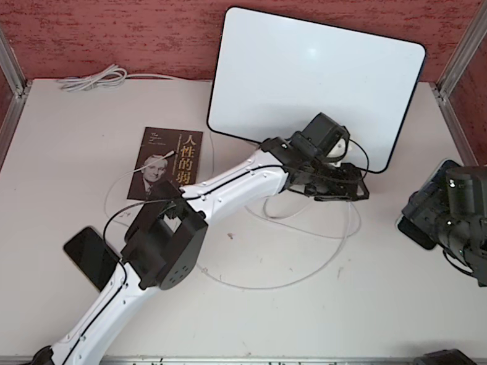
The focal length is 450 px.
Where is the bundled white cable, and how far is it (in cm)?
(110, 76), 122.4 cm
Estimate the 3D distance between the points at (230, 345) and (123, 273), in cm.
31.9
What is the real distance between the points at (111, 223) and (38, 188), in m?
0.530
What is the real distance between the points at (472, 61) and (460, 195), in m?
0.766
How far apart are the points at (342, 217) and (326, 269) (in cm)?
13.7
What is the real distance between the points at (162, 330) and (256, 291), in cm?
19.3
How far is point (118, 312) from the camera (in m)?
0.620
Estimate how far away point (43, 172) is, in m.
1.049
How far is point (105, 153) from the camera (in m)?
1.090
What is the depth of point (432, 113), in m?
1.195
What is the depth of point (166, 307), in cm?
84.8
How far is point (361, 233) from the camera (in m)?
0.955
